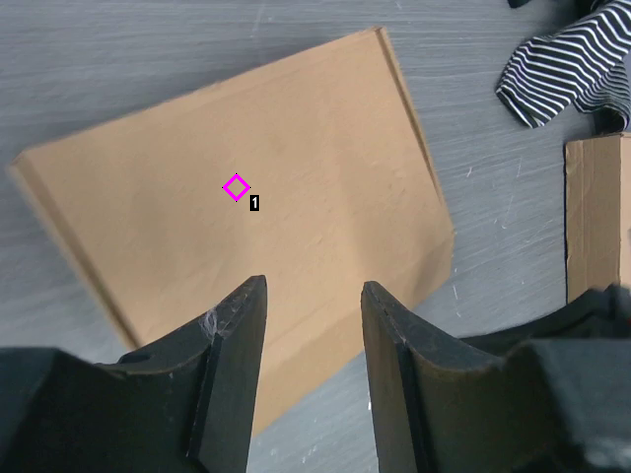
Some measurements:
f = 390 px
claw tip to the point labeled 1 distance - 11.9 cm.
